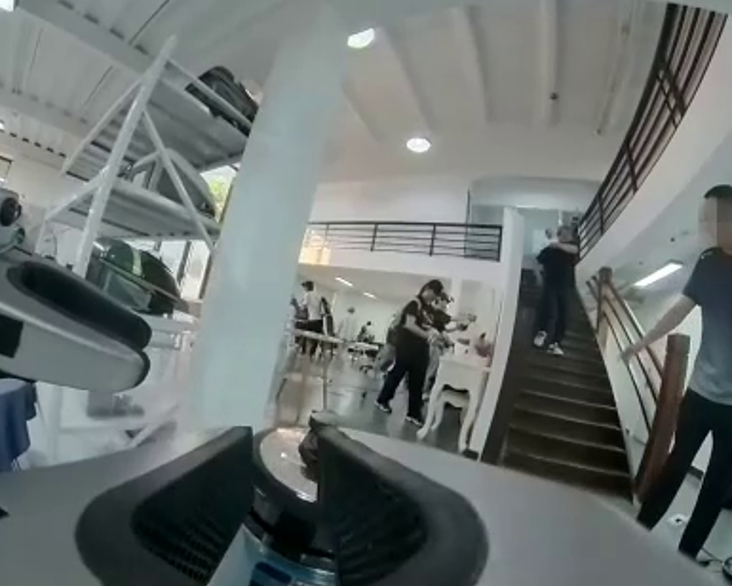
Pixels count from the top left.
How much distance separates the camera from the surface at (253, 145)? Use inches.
39.9
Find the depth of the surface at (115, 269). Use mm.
715
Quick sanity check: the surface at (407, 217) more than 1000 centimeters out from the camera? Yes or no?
no
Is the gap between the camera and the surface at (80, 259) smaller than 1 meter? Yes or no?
yes
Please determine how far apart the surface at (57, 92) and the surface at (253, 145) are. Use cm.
319.6
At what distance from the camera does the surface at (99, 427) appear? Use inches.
26.4
